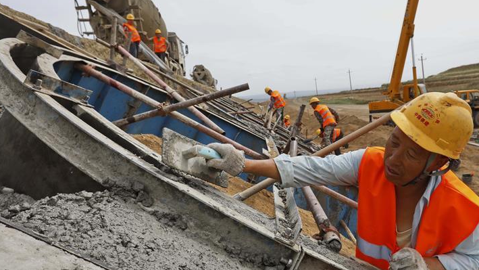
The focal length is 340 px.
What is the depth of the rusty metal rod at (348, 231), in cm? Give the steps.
Edges: (340, 220), (355, 243)
Actual size ≈ 33.0 cm
Size in pixels = √((355 − 340)² + (243 − 220)²) = 27 px
Distance from the camera = focal length × actual size / size in pixels = 340 × 33.0 / 27 = 415.6 cm
